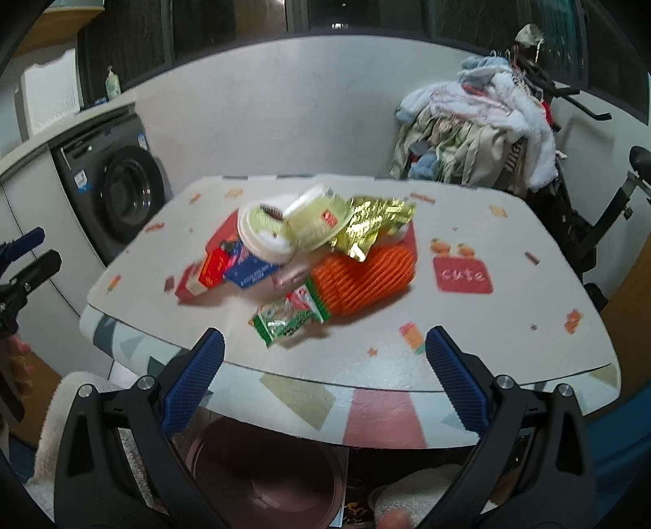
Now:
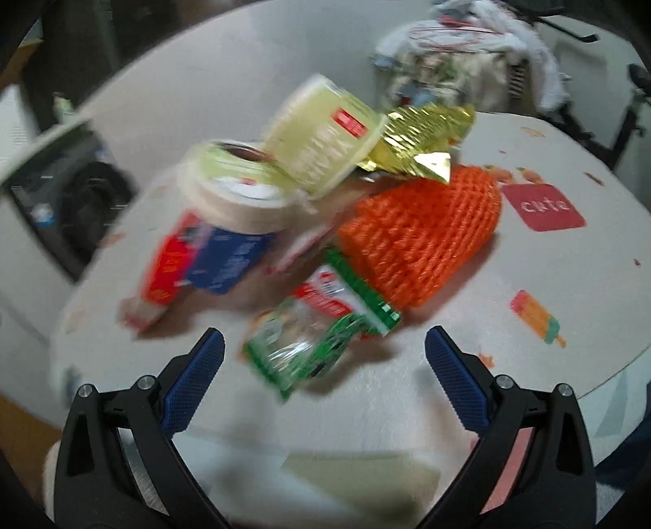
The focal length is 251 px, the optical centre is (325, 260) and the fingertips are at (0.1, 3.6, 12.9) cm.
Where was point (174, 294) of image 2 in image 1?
[218, 282]
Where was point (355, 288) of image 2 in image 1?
[314, 299]
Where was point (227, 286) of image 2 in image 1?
[250, 285]
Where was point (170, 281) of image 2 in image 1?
[218, 274]
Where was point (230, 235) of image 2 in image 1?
[258, 259]
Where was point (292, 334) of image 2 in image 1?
[280, 315]
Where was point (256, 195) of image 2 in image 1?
[277, 243]
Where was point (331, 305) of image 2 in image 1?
[302, 305]
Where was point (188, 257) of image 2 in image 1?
[229, 263]
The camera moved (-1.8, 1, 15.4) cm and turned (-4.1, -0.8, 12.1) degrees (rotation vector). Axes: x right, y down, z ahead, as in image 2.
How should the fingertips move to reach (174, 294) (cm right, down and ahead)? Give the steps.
Match in image 1: (218, 282)
Lens distortion: too large to triangulate
Estimated depth ~ 16.4 cm
Right of the camera ~ -11.4 cm
Down from the camera ~ 2.6 cm
Offset = (right, down, depth) - fingertips = (-11.4, 2.6, 16.4) - (0.1, 3.6, 12.9) = (-11.5, -1.0, 3.5) cm
Between the fingers? no
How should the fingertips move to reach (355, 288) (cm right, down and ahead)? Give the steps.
Match in image 1: (314, 299)
Lens distortion: small
With the camera's turn undone = (314, 299) rotated by (4.1, 0.8, -12.1) degrees = (324, 282)
Shift in x = 324 - 355 = -31 px
Pixels from centre = 324 - 325 = -1 px
Depth = (focal length * move right - pixels from centre * move ahead) / shift = (251 * (-1.8) - (-1) * 15.4) / (-31) = (-451.8 - (-15.4)) / (-31) = -436.4 / (-31) = 14.1 cm
Right of the camera = (x - centre x) * depth / focal length = (355 - 325) * 14.1 / 251 = 1.7 cm
Down from the camera = (y - centre y) * depth / focal length = (288 - 260) * 14.1 / 251 = 1.6 cm
Offset = (right, down, depth) - fingertips = (1.7, 1.6, 14.1) - (0.1, 3.6, 12.9) = (1.6, -2.0, 1.2) cm
Between the fingers? no
